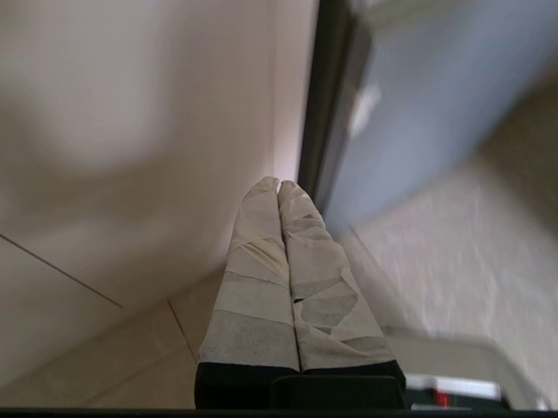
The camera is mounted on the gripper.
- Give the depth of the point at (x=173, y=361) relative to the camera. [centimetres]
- Around 103.9 centimetres.
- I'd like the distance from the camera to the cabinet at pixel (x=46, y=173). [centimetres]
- 46.1 centimetres from the camera.
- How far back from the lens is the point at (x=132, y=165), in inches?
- The depth is 21.4 inches.
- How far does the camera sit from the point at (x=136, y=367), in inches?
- Approximately 40.3 inches.
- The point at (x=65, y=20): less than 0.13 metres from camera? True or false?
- False.
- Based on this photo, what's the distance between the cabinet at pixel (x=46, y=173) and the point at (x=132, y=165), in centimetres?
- 11.7 centimetres
